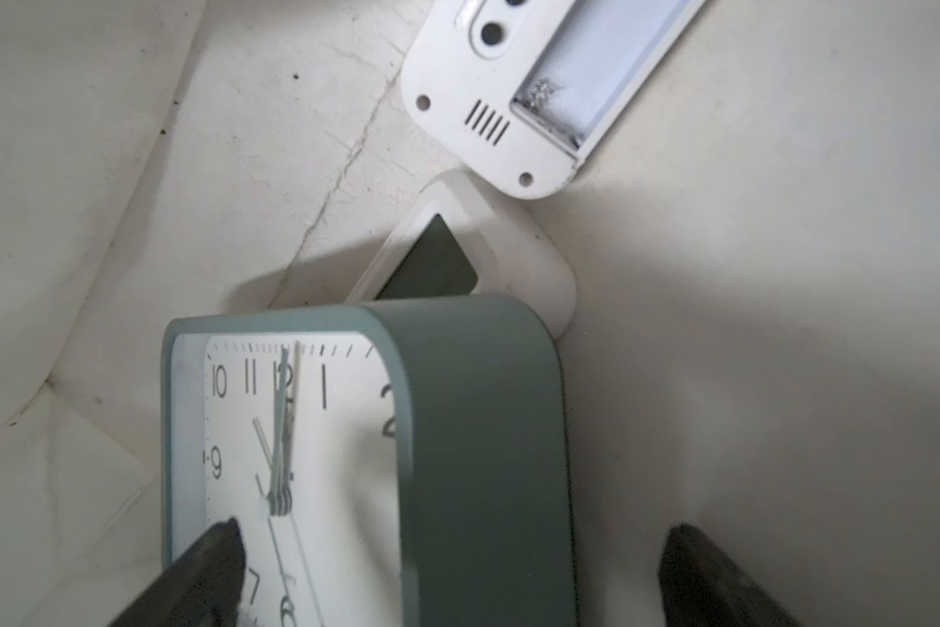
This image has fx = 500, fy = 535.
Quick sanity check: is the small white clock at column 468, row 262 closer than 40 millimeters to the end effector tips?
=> No.
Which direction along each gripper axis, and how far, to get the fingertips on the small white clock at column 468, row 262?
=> Right 4 millimeters / up 40 millimeters / forward 33 millimeters.
